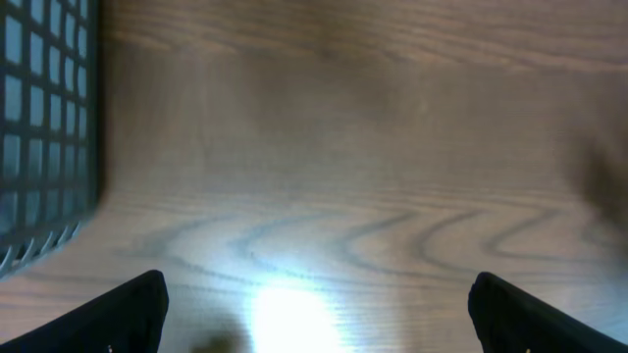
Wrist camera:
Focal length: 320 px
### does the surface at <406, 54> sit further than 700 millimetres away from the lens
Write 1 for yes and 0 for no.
0

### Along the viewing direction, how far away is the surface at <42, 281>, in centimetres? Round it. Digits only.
33

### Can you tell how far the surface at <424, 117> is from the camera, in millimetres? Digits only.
383

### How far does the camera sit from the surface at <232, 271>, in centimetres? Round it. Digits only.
35

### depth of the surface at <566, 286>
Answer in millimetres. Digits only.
412

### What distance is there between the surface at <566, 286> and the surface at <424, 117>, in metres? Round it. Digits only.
0.29

